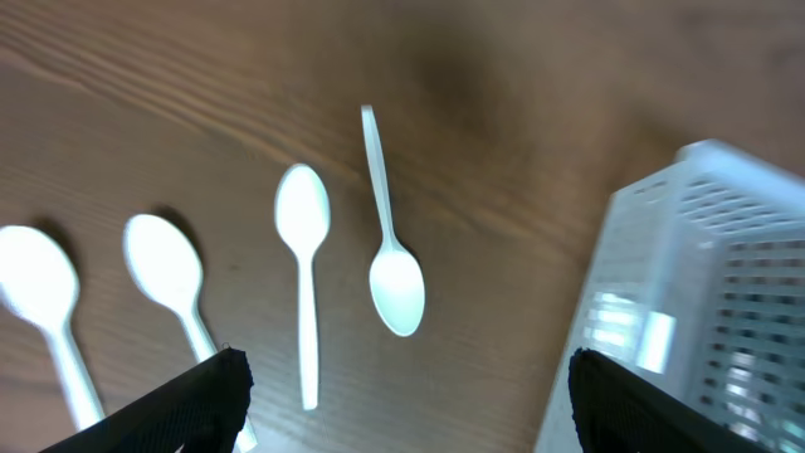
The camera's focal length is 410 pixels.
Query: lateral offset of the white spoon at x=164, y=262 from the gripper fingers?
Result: Best guess: 16.0 centimetres left.
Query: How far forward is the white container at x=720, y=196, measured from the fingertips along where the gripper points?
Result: I'd say 19.5 centimetres.
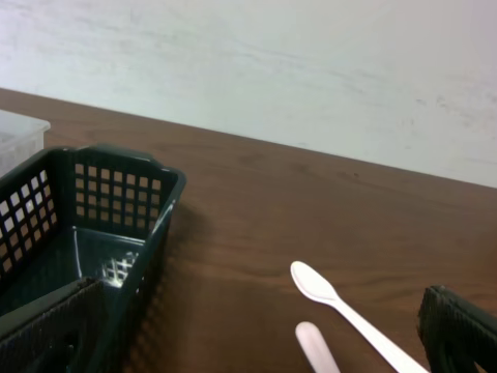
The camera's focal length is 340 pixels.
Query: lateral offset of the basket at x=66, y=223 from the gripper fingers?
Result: Best guess: 18.8 centimetres left.
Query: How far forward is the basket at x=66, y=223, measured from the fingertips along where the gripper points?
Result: I'd say 20.5 centimetres.
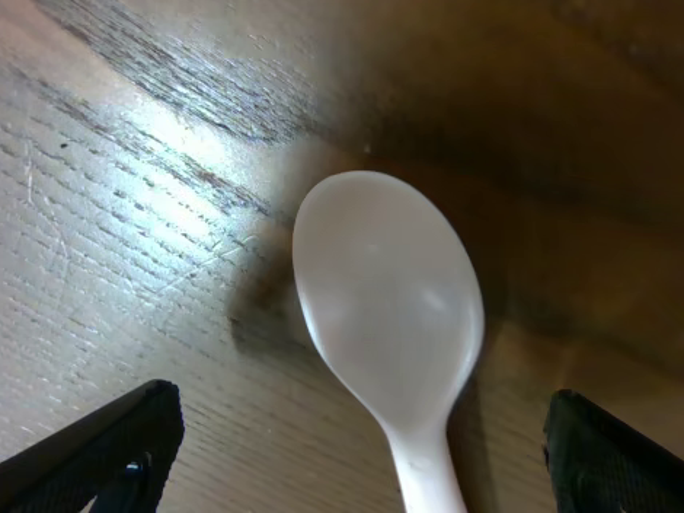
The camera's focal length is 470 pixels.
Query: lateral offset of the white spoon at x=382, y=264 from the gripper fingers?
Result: Best guess: 0.4 centimetres right.
